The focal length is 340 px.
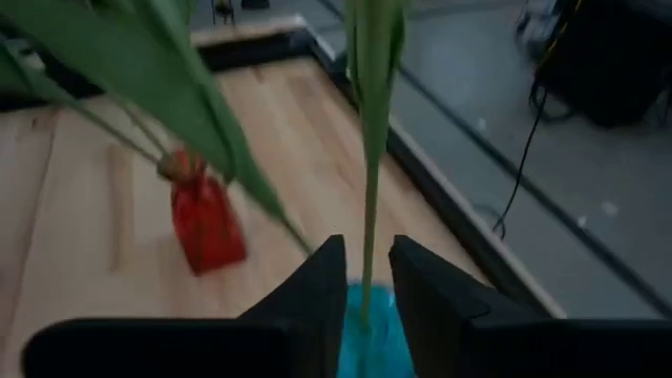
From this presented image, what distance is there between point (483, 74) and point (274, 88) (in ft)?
6.832

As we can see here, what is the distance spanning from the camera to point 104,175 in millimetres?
390

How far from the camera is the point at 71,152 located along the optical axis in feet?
1.374

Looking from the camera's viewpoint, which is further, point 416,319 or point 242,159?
point 242,159

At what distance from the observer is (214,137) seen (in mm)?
99

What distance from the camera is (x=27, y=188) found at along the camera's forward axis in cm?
37.7

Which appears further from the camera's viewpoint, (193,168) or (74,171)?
(74,171)

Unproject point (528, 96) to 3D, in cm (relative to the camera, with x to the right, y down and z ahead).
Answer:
(113.7, -56.6, 203.4)

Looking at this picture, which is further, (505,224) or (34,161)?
(505,224)

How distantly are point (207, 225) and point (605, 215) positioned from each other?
1.683 metres

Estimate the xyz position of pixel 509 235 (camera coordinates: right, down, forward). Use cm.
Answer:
(68.7, 18.3, 136.9)

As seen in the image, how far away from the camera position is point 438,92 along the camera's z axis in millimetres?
2073

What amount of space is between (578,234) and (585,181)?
338 millimetres

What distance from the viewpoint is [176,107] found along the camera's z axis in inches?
3.53

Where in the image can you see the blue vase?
(370, 336)

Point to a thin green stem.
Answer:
[370,227]

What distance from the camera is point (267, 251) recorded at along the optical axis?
324 millimetres

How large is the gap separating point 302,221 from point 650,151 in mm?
2097

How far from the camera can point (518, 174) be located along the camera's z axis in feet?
5.197
